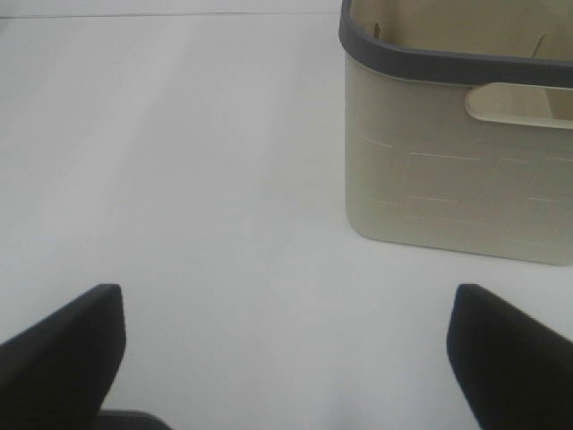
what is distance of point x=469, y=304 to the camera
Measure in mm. 109 millimeters
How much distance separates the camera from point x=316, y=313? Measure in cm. 36 centimeters
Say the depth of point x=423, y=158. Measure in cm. 30 centimeters
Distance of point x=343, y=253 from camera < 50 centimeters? yes
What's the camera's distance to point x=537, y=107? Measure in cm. 52 centimeters
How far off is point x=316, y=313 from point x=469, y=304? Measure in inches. 10 inches
